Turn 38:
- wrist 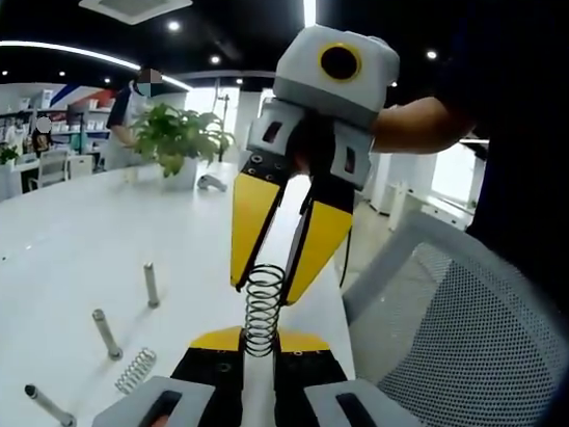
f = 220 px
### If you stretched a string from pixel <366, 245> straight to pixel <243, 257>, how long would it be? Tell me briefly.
Estimated: 3.013 meters.

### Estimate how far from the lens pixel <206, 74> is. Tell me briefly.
The depth is 4.200 meters.

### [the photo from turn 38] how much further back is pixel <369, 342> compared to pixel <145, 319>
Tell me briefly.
The gap is 0.051 meters.

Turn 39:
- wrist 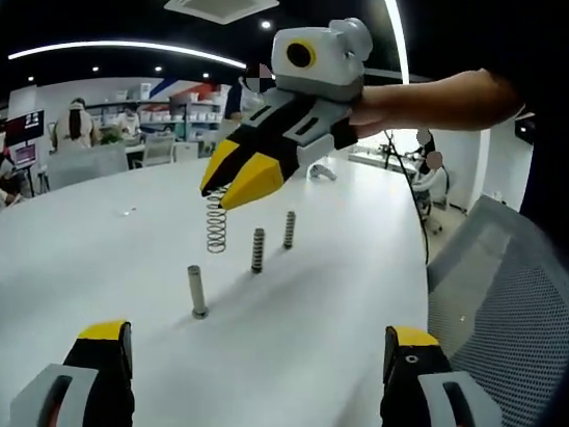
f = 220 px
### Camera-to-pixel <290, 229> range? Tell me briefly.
I'd estimate 0.330 meters.

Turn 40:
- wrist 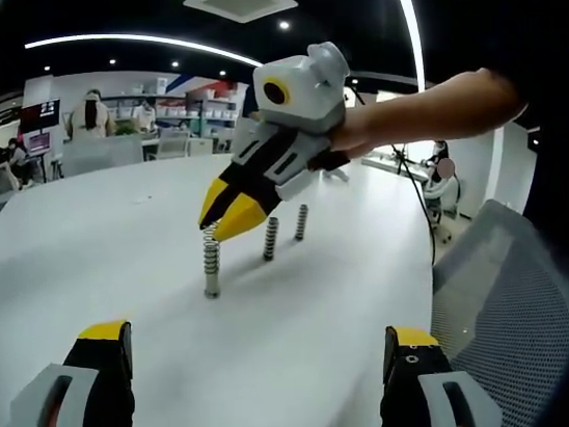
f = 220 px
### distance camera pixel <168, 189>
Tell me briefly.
Close to 0.527 meters.

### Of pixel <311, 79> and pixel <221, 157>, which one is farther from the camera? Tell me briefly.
Pixel <221, 157>, I'd say.

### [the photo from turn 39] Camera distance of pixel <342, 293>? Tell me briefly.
About 0.248 meters from the camera.

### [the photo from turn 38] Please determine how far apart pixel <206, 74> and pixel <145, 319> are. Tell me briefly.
Approximately 5.510 meters.

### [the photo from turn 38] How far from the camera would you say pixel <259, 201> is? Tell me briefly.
Estimated at 0.092 meters.

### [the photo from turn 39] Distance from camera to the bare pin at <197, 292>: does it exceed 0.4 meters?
No.

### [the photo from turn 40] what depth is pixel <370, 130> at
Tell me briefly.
Close to 0.208 meters.

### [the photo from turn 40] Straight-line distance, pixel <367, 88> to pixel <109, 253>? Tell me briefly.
My estimate is 5.678 meters.

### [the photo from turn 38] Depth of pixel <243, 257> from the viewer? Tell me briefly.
Close to 0.082 meters.

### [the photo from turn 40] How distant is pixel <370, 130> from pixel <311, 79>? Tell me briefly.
Straight line: 0.091 meters.

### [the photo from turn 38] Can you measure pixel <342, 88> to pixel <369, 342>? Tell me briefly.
Around 0.278 meters.

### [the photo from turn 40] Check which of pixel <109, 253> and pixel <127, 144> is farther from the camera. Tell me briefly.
The more distant is pixel <127, 144>.

